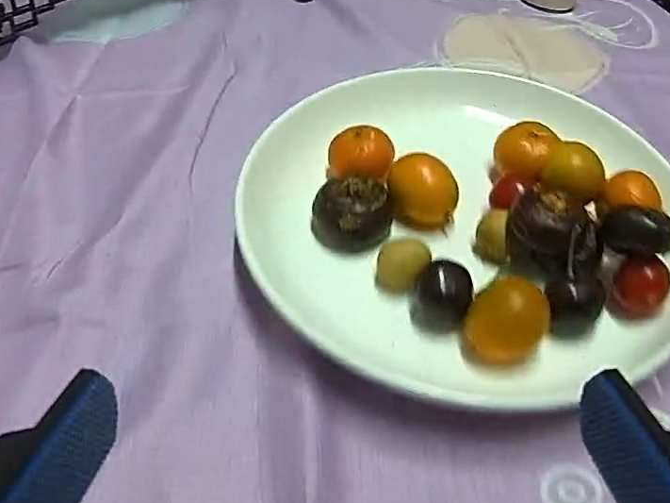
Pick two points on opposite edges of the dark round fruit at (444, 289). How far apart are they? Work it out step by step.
Real size ≈ 3.4 cm
Edge pixels: (440, 330), (447, 259)
Size in the image = √((447 − 440)² + (330 − 259)²) = 71 px
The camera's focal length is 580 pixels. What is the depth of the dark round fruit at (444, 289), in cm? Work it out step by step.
Distance from the camera = focal length × real size / size in the image = 580 × 3.4 / 71 = 27.8 cm
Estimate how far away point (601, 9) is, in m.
0.581
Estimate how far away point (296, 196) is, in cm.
32.0
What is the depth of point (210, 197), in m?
0.334
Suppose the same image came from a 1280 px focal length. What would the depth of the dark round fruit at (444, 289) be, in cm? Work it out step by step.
Distance from the camera = focal length × real size / size in the image = 1280 × 3.4 / 71 = 61.3 cm
